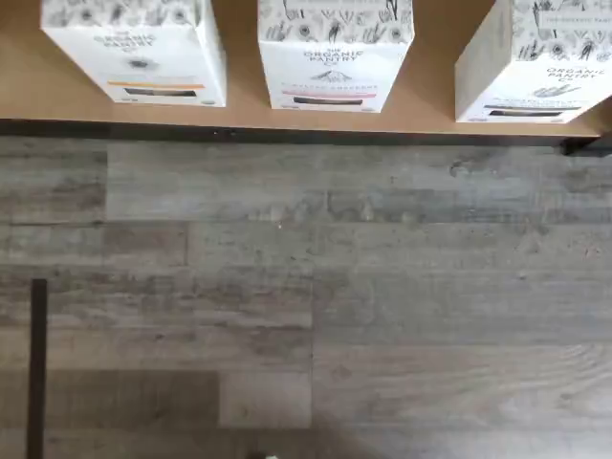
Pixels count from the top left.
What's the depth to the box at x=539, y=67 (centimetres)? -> The depth is 46.4 centimetres.
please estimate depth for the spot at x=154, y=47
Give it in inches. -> Close to 18.9 inches.
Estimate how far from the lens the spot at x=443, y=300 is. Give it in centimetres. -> Its depth is about 68.0 centimetres.
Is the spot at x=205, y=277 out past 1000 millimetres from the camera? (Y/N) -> N
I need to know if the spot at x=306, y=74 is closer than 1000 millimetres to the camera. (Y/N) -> Y
